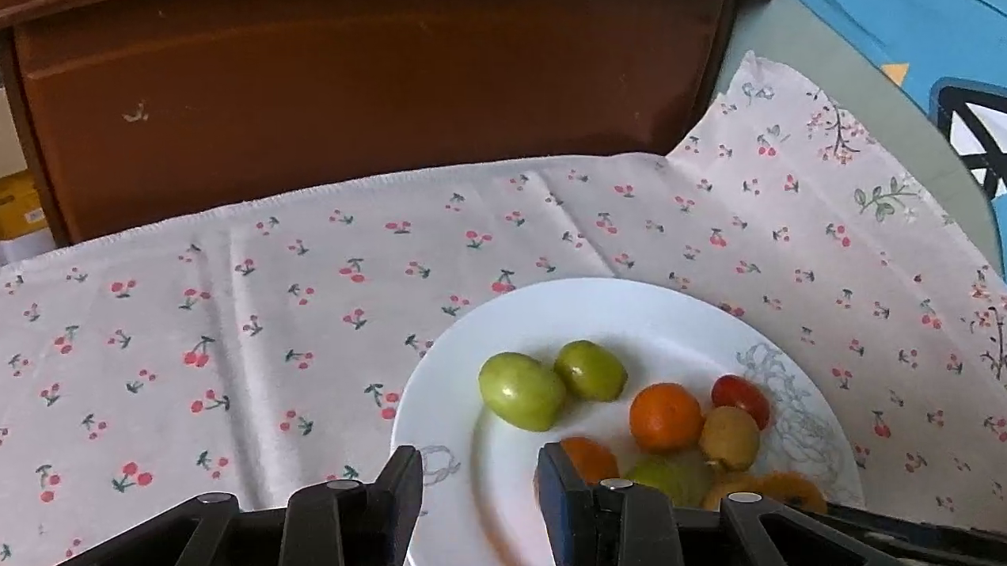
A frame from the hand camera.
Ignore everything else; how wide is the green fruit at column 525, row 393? 3.4 cm
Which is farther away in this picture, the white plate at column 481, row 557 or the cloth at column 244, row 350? the cloth
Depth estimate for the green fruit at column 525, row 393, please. 22.3 cm
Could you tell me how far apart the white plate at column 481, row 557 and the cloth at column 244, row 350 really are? 13.8 cm
